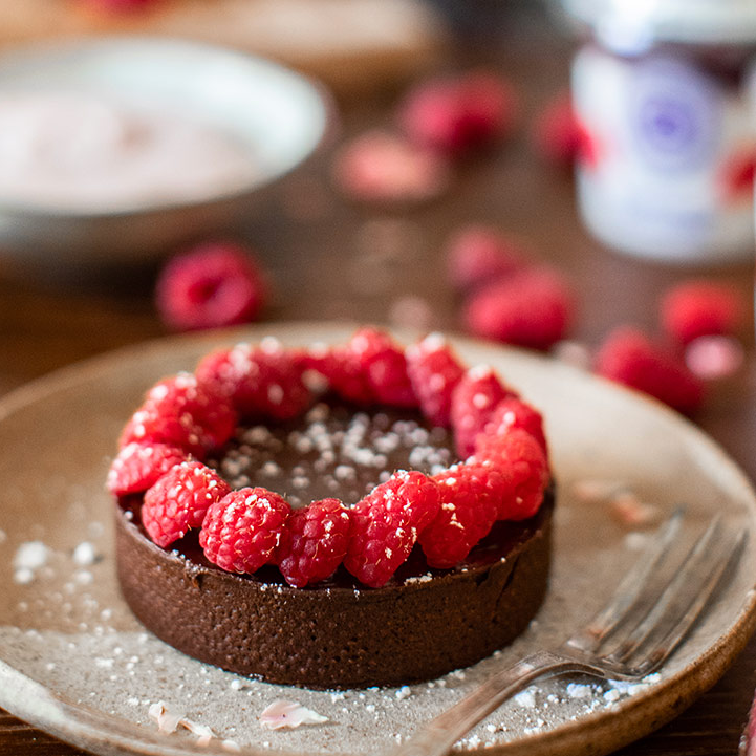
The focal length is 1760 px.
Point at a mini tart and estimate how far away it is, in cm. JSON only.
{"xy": [340, 600], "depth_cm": 32.0}
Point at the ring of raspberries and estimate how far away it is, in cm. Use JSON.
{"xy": [330, 523], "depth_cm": 31.5}
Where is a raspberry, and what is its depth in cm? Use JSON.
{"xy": [389, 525], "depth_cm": 31.7}
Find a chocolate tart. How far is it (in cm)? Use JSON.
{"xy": [336, 605], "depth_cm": 32.0}
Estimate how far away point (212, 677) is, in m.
0.33
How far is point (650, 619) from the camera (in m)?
0.33
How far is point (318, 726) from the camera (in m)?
0.31
